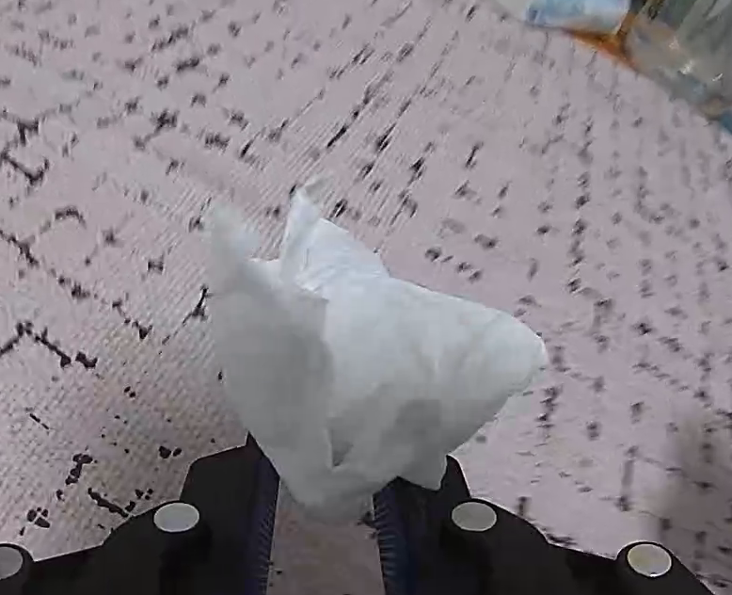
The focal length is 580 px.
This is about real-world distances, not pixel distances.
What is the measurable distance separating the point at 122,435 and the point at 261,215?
9.6 centimetres

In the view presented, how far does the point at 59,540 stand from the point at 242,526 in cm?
7.7

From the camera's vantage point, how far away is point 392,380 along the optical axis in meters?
0.080

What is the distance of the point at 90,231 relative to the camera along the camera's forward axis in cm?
18.0

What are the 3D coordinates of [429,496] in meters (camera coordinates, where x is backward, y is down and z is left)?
(-0.083, 0.030, -0.010)

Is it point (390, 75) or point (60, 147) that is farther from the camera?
point (390, 75)

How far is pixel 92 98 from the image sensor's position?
21.9cm

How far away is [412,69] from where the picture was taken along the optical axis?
1.006 ft

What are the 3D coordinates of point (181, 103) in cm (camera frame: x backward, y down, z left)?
(-23.4, -8.5, 8.0)

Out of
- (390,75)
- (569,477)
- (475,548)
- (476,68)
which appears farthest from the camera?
(476,68)

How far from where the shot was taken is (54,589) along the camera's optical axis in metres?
0.066

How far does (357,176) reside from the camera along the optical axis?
9.32 inches

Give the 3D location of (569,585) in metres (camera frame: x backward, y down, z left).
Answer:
(-0.068, 0.039, -0.028)

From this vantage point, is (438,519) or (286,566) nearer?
(438,519)

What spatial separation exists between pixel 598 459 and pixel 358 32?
26.4cm

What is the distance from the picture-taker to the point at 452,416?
8.0 centimetres

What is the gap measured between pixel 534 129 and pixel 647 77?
0.219 m

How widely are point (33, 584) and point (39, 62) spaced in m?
0.244

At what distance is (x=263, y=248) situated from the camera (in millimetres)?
198

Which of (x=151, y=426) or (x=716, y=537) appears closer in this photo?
(x=151, y=426)

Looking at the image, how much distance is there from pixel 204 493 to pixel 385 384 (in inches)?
1.42

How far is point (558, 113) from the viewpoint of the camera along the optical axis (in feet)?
1.085

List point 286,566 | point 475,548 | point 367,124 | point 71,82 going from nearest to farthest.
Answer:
point 475,548 → point 286,566 → point 71,82 → point 367,124
